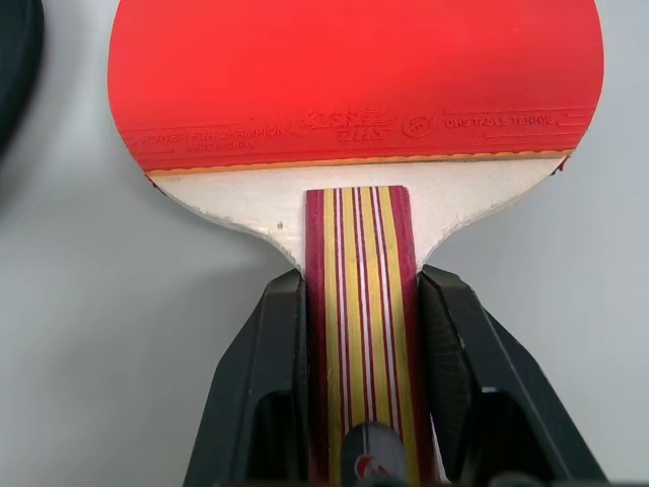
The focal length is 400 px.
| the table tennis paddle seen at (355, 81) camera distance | 11cm |
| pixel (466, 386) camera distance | 6cm |
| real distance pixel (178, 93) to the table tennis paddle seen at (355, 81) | 5cm |
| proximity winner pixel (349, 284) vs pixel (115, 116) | pixel (349, 284) |
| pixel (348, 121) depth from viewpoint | 10cm |
